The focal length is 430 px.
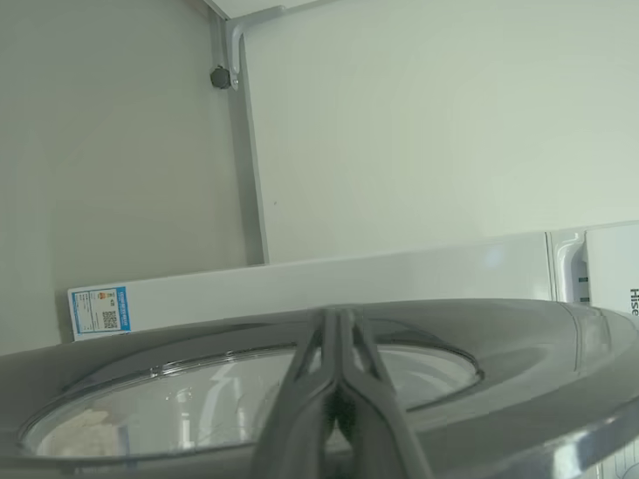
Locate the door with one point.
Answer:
(563, 372)

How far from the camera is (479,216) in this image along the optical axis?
98.7cm

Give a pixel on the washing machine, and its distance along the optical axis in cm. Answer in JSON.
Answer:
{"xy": [388, 276], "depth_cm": 50.3}

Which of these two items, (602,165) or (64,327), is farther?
(602,165)

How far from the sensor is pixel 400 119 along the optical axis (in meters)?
1.04

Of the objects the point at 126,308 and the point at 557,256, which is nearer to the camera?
the point at 557,256

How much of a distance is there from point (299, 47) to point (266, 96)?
0.15m

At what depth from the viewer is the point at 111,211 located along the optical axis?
32.40 inches

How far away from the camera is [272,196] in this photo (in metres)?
1.15

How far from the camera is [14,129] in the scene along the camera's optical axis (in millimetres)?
669

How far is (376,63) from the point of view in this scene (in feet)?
3.46

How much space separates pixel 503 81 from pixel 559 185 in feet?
0.89

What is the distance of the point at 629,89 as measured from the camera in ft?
2.91

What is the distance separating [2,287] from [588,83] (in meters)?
1.16

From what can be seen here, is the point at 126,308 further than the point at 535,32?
No

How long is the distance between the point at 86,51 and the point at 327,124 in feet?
1.79

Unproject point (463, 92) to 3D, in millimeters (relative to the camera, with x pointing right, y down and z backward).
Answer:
(339, -344, -993)

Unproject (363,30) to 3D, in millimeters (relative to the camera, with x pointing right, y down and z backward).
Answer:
(110, -519, -1064)

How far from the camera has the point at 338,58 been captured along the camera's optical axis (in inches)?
42.73
